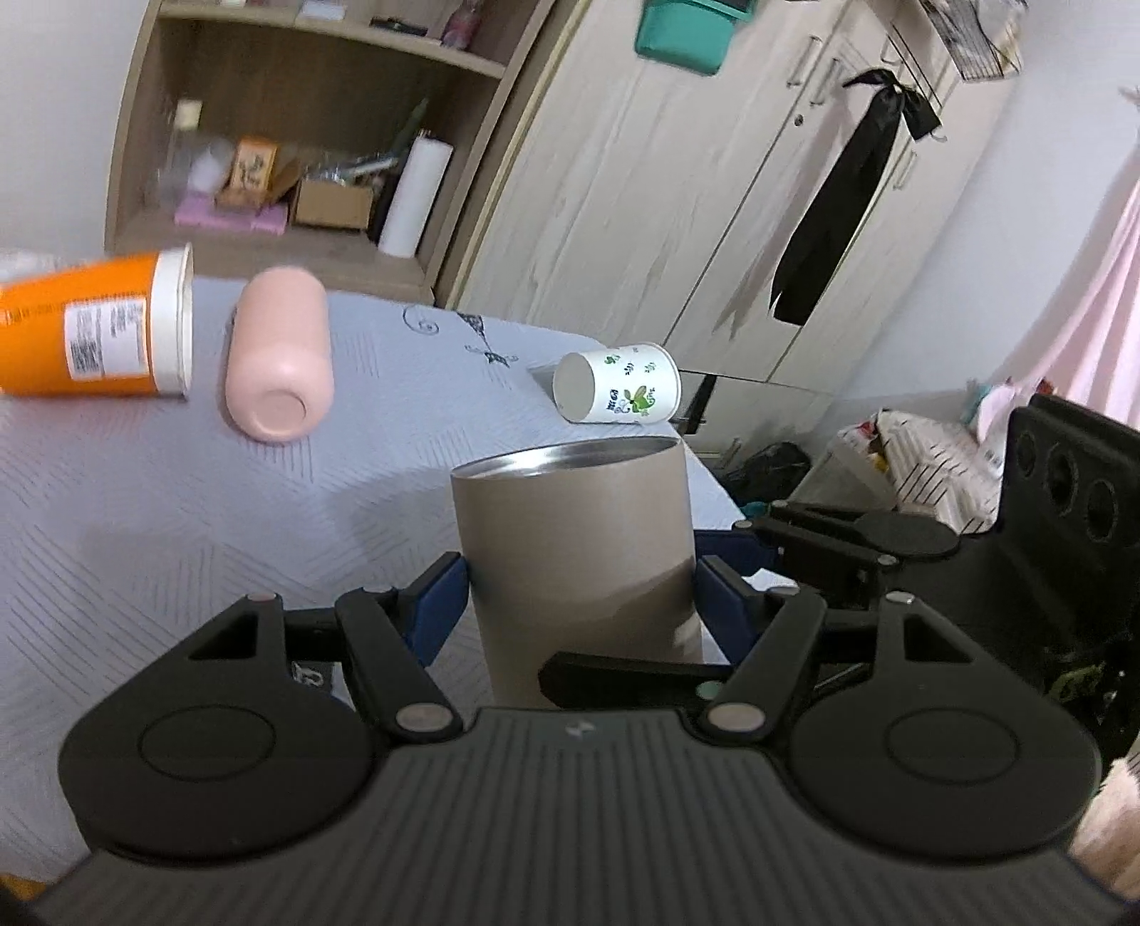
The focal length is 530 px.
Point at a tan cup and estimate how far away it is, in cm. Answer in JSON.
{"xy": [576, 538], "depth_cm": 12.1}
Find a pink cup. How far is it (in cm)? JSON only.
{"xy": [278, 374], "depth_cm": 22.7}
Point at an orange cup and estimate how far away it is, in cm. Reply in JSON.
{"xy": [140, 326], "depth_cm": 18.8}
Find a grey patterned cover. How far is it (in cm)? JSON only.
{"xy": [144, 516], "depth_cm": 18.1}
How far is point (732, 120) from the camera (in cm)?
65.9
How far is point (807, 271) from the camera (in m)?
0.787
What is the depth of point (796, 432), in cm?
141.5
